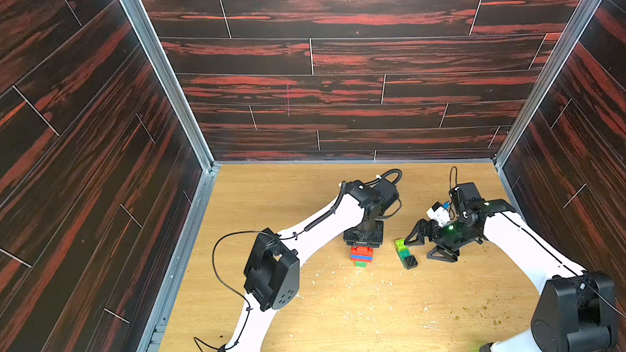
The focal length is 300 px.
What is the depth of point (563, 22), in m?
0.848
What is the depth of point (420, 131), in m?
1.133
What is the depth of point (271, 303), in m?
0.528
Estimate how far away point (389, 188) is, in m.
0.714
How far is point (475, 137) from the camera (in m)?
1.174
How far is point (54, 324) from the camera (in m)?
0.592
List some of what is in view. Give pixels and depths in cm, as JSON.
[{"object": "teal green long lego brick", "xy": [402, 254], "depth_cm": 95.1}, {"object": "black square lego brick", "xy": [410, 261], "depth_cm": 91.3}]
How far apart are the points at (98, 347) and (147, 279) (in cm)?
20.9
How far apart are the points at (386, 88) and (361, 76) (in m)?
0.095
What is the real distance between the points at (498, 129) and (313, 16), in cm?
77.9
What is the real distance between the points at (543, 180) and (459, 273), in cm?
41.9
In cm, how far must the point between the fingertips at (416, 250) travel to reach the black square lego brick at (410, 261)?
8.8
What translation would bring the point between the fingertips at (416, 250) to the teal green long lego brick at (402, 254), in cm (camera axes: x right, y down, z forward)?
-1.6, 3.4, 11.0
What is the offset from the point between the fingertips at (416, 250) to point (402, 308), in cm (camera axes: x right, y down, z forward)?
-3.4, 17.0, 2.4
